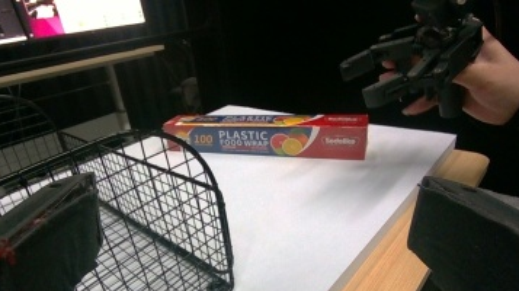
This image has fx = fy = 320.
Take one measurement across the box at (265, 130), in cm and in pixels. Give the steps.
Physical size ≈ 6.5 cm
Edges: (265, 115), (265, 154)
Apparent size = 154 − 115 = 39 px
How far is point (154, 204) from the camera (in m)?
0.427
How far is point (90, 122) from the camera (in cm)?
194.3
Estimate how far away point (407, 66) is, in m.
0.370
